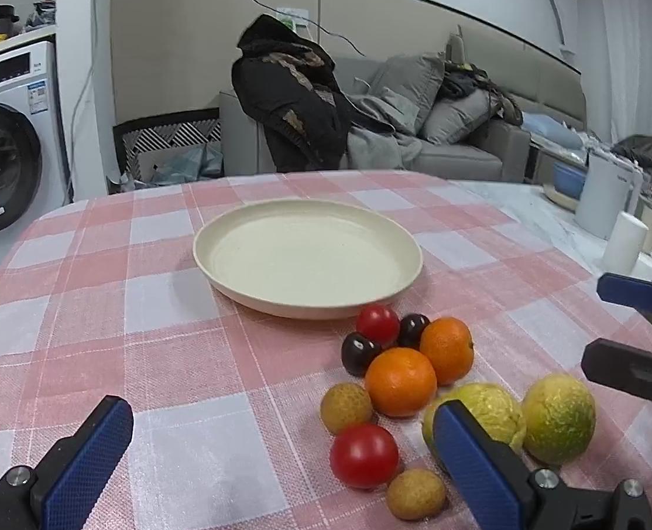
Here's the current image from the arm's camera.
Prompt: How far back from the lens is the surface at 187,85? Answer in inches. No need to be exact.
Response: It's 58 in away.

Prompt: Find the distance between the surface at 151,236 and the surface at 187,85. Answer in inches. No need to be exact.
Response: Straight line: 57 in.

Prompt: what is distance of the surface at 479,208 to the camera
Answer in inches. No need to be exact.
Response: The depth is 21 in.

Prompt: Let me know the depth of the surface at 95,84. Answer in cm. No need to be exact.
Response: 100 cm or so.

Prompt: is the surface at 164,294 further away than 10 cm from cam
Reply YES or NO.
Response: YES

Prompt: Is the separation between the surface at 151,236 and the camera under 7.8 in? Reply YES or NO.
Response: NO

